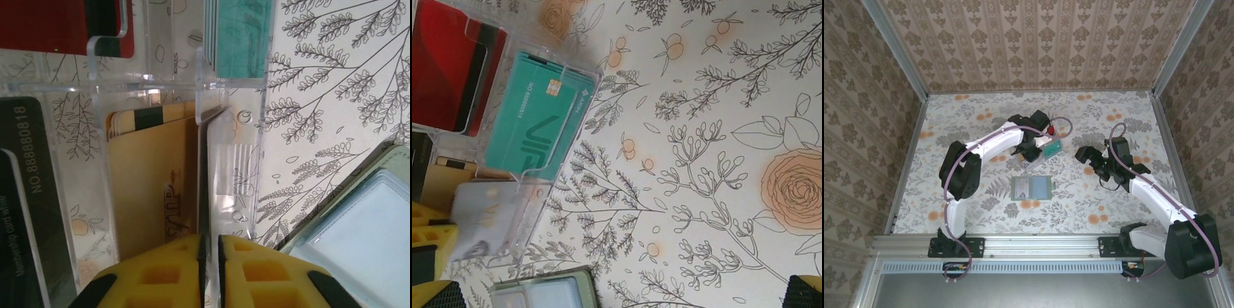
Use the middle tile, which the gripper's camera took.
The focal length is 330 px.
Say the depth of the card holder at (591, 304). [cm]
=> 24.1cm or so.
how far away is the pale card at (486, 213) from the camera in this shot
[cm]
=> 26.9cm from the camera.
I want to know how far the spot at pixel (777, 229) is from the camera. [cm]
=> Close to 16.1cm.
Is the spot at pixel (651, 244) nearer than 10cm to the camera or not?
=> no
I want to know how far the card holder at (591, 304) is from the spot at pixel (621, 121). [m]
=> Around 0.135m.
